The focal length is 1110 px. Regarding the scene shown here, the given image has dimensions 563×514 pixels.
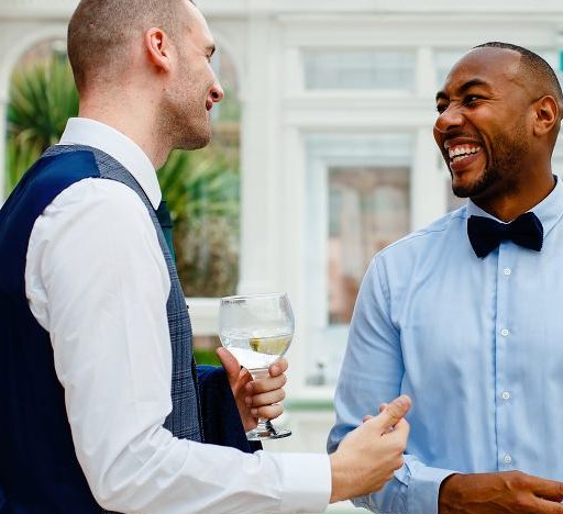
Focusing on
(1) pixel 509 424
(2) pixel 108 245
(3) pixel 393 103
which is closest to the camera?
(2) pixel 108 245

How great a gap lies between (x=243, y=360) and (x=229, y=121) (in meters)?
5.09

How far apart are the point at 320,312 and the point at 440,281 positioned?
4.92 meters

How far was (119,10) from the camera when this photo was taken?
1.56 m

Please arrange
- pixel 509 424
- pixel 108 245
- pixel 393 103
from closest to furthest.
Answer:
pixel 108 245
pixel 509 424
pixel 393 103

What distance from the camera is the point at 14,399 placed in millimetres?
1423

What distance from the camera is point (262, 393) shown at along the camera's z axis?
1.74m

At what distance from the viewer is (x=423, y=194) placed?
6.68 meters

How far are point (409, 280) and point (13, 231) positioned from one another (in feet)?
2.33

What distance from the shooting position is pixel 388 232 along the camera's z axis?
679 centimetres

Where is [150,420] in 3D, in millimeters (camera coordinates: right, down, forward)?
(-158, 196, 1335)

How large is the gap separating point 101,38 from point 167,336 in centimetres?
45

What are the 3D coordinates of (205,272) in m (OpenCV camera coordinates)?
(-0.46, 0.10, 6.63)

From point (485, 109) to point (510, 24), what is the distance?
501cm

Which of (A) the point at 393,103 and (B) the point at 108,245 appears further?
(A) the point at 393,103

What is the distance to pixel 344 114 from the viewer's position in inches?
261

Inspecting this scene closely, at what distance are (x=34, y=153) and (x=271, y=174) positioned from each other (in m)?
1.43

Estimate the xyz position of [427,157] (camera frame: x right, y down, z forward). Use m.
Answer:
(0.88, -0.60, 6.67)

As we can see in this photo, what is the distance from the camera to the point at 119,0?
1568mm

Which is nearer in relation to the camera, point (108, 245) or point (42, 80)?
point (108, 245)

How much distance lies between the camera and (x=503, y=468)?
172 cm

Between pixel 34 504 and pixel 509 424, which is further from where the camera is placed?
pixel 509 424

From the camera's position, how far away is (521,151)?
1801 mm
